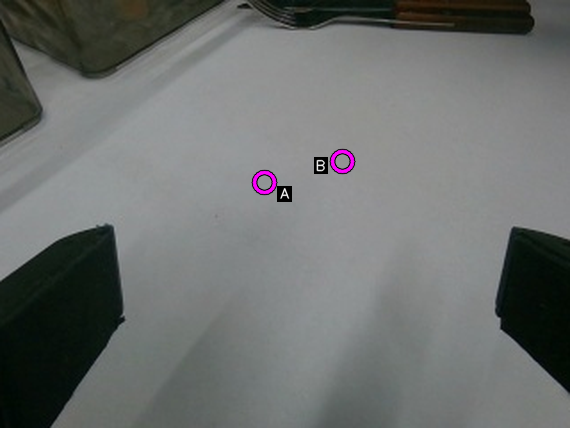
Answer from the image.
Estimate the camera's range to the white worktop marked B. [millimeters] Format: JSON {"result_mm": 179}
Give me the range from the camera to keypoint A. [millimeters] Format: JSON {"result_mm": 166}
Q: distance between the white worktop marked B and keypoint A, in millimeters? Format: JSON {"result_mm": 39}
